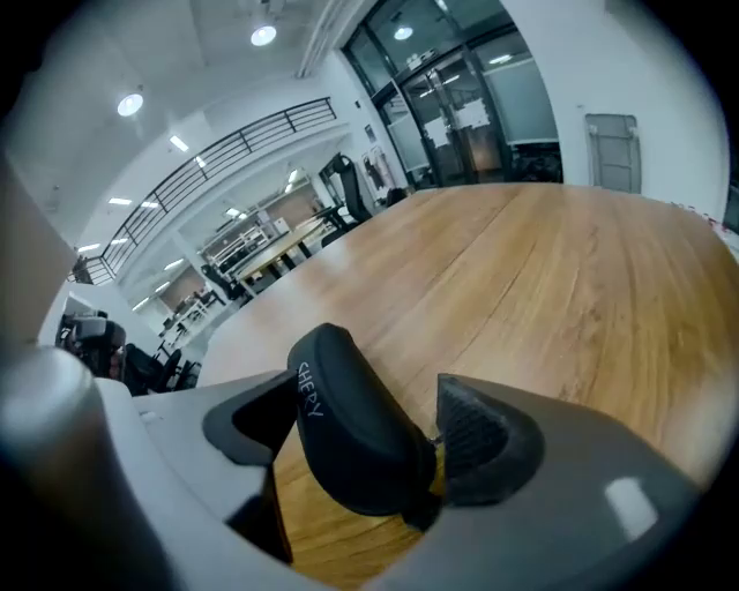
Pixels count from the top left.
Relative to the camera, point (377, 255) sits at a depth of 33.6 cm.
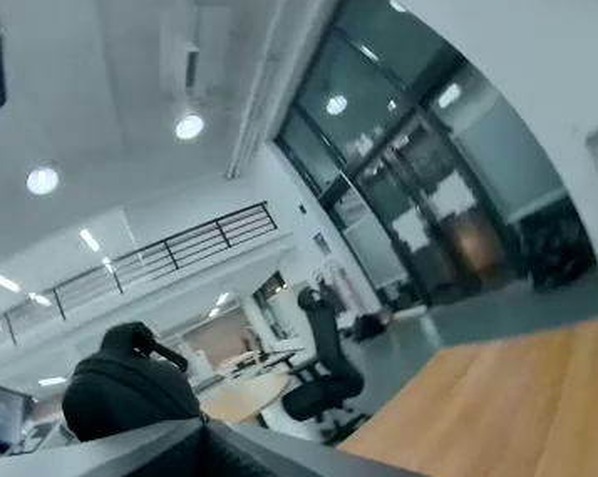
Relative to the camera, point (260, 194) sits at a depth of 595.0 cm.
